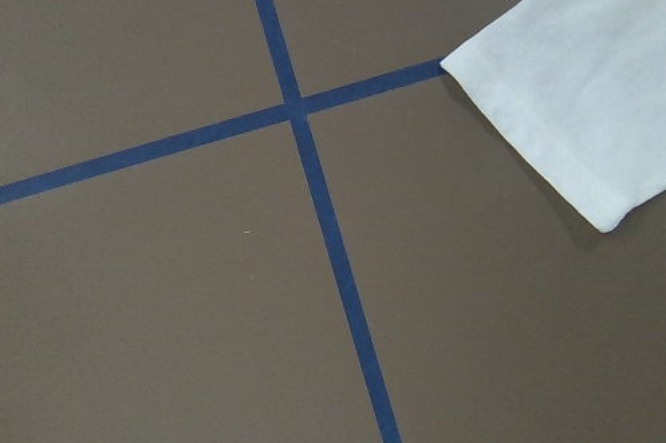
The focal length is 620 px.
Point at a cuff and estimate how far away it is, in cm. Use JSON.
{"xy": [540, 149], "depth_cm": 34.4}
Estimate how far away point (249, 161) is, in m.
0.350
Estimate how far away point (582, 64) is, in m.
0.346
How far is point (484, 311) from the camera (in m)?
0.342
